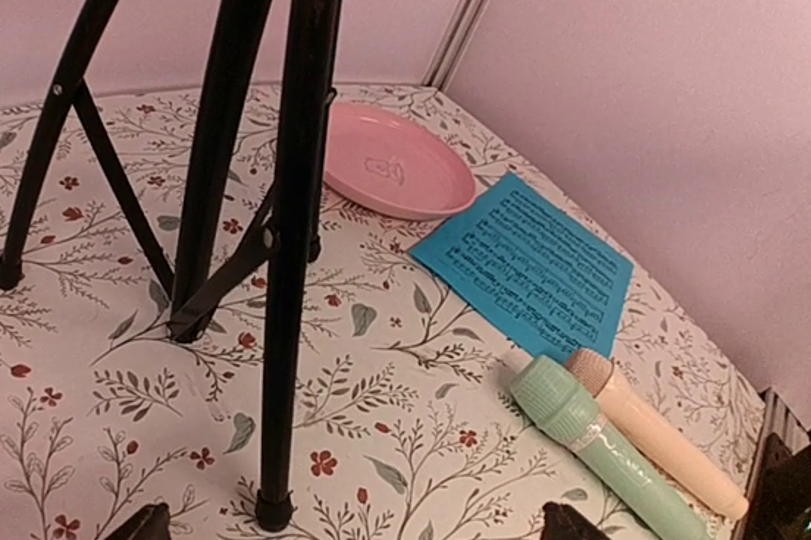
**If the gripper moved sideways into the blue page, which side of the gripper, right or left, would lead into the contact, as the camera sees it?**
right

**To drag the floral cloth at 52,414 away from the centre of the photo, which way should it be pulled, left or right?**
left

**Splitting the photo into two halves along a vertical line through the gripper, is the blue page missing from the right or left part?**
left

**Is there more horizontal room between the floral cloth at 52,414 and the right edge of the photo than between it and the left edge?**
yes

